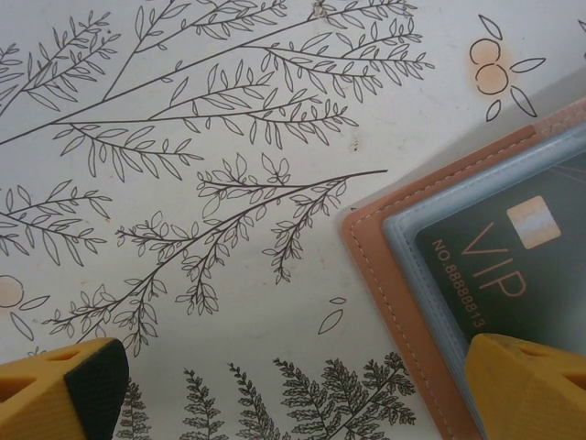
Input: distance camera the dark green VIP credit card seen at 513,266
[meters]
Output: It's 0.093 meters away.
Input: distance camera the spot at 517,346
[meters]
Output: It's 0.081 meters away.
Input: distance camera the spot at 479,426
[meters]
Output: It's 0.101 meters away.
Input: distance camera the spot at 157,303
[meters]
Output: It's 0.102 meters away.
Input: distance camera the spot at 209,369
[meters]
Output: It's 0.102 meters away.
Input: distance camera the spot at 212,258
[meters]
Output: It's 0.102 meters away.
